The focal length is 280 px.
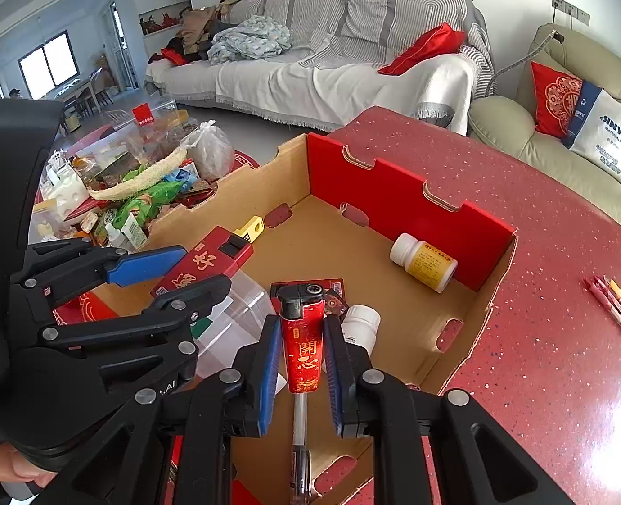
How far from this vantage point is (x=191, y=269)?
162 millimetres

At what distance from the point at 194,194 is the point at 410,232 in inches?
22.84

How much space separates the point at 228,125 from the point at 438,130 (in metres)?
1.44

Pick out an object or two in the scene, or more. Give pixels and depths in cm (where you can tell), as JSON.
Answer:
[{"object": "pen", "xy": [299, 444], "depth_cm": 16.5}, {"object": "slim red lighter", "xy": [302, 339], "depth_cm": 11.7}, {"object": "red speckled table", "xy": [548, 349]}]

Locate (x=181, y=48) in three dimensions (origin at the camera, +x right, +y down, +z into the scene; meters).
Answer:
(-1.120, -1.796, 1.757)

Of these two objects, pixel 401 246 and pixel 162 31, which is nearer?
pixel 401 246

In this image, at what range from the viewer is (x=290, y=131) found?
1.41 meters

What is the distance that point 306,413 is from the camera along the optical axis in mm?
185

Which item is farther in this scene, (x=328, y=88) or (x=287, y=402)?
(x=328, y=88)

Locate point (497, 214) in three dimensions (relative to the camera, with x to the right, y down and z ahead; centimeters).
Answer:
(25.8, -5.2, 31.7)

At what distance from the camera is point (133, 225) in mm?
432

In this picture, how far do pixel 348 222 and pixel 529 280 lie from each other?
232 millimetres

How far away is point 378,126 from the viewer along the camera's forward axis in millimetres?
482

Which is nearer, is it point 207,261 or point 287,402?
point 207,261

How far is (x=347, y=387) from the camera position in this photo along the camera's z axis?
7.3 cm

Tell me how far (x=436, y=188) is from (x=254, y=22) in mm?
1982

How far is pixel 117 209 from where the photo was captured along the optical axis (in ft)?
1.84

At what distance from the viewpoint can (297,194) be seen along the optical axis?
33.7cm
